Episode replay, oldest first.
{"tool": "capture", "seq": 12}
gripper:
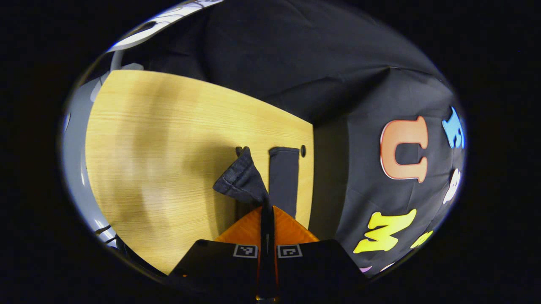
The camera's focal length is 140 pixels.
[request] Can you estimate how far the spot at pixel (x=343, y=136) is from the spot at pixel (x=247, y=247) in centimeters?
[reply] roughly 67.2 cm
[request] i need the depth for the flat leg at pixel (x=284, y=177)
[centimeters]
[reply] Estimated at 44.1 cm.
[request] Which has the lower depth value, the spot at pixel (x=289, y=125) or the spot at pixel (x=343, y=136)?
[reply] Looks like the spot at pixel (x=289, y=125).
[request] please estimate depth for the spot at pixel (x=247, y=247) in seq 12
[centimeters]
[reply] The depth is 6.4 cm.
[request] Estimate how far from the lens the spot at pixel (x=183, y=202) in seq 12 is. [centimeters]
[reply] About 18.3 cm.
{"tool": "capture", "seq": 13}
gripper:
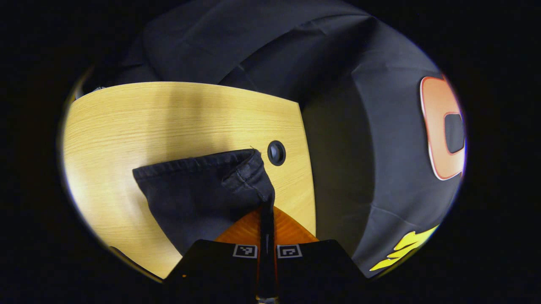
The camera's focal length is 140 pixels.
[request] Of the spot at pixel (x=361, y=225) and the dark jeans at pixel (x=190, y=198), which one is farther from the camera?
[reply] Farther: the spot at pixel (x=361, y=225)
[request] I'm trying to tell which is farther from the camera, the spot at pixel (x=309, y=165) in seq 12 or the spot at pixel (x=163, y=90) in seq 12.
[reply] Farther: the spot at pixel (x=309, y=165) in seq 12
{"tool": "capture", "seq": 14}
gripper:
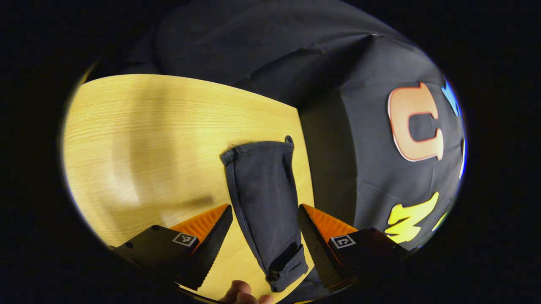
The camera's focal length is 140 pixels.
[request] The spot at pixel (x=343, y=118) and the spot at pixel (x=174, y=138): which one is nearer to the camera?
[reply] Pretty sure it's the spot at pixel (x=174, y=138).
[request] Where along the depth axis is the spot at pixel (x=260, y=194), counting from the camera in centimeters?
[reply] 33.3 cm.
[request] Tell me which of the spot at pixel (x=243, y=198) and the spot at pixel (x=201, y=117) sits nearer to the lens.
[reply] The spot at pixel (x=201, y=117) sits closer.
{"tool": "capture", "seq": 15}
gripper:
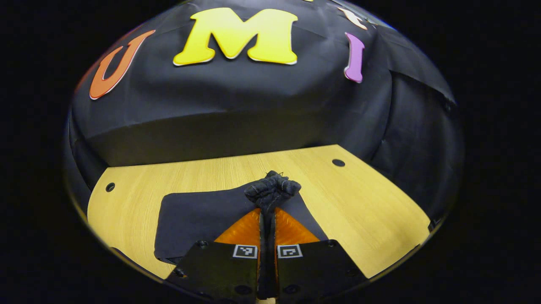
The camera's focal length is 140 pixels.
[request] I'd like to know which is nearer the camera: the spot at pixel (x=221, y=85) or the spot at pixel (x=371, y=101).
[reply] The spot at pixel (x=221, y=85) is in front.
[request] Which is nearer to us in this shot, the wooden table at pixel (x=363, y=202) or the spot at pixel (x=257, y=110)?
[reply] It's the wooden table at pixel (x=363, y=202).
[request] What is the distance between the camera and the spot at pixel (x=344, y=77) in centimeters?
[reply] Looks like 43.6 cm.
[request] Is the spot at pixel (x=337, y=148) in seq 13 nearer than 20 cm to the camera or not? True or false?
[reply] false
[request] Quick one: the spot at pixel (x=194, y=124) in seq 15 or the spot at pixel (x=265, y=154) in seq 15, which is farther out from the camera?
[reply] It's the spot at pixel (x=265, y=154) in seq 15.
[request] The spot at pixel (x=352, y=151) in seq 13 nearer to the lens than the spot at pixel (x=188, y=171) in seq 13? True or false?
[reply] false
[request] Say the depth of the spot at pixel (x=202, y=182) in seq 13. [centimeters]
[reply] The depth is 17.0 cm.
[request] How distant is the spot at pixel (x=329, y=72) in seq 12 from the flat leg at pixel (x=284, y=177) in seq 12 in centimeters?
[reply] Roughly 62.7 cm in a straight line.
